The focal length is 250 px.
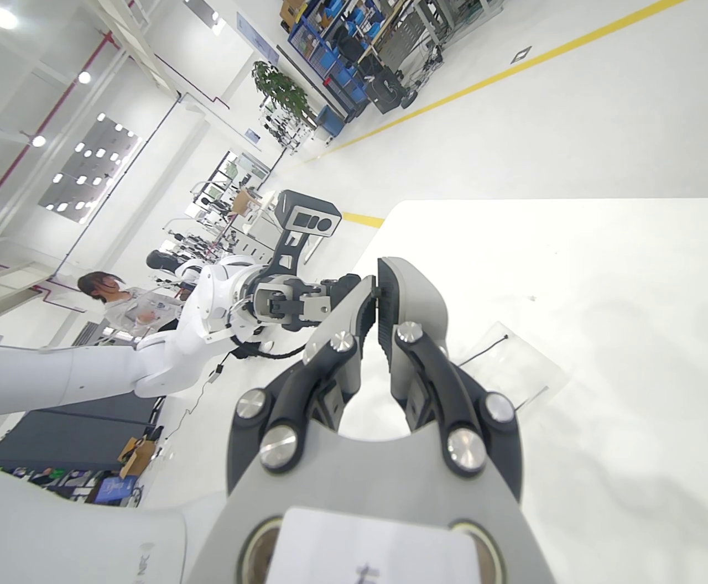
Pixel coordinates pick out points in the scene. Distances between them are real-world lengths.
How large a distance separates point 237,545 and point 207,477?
10.057 ft

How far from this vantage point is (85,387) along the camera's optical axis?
378mm

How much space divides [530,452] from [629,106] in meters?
1.65

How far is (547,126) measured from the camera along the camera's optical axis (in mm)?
1424

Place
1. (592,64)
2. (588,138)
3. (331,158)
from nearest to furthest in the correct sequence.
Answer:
(588,138) → (592,64) → (331,158)

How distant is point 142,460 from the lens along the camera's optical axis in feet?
10.35

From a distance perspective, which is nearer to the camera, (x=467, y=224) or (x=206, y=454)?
(x=467, y=224)

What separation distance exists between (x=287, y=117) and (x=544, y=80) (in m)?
5.29

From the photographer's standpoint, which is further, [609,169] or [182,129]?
[182,129]

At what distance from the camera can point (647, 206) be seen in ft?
1.07

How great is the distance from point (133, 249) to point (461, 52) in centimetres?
706.7

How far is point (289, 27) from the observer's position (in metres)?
3.91

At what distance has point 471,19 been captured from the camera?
119.46 inches

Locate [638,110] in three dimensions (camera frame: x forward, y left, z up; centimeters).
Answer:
(110.5, -118.6, 73.4)

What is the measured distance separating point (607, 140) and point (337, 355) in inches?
64.70

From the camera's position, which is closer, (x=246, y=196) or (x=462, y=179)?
(x=462, y=179)

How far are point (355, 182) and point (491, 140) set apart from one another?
183.5 cm

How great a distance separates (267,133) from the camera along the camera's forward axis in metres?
5.73

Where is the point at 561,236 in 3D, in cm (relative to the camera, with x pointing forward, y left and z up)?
(38.8, -29.3, 5.8)

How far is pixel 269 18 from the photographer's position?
12.613 feet

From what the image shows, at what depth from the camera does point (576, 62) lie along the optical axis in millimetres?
1517

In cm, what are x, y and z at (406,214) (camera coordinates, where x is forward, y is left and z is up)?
(72.7, -9.1, 17.2)

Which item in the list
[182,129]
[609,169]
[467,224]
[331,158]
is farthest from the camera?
[182,129]
